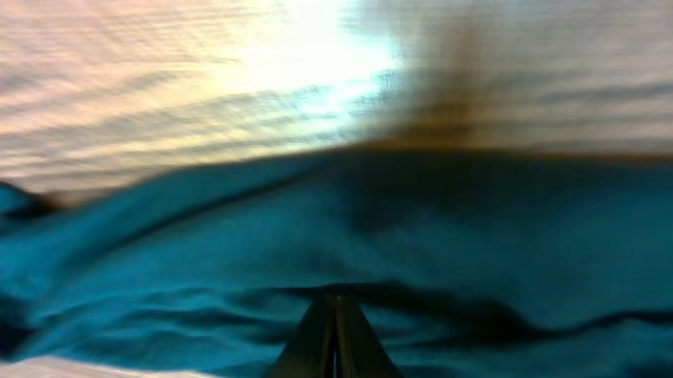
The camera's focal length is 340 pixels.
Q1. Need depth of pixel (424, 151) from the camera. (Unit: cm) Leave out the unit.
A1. 12.1

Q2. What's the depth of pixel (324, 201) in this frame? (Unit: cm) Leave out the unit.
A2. 13.6

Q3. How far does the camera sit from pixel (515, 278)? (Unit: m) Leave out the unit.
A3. 0.131

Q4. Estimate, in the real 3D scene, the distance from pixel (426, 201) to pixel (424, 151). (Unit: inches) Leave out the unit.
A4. 0.8

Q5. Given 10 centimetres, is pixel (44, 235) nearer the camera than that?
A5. No.

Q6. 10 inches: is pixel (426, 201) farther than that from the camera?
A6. No.

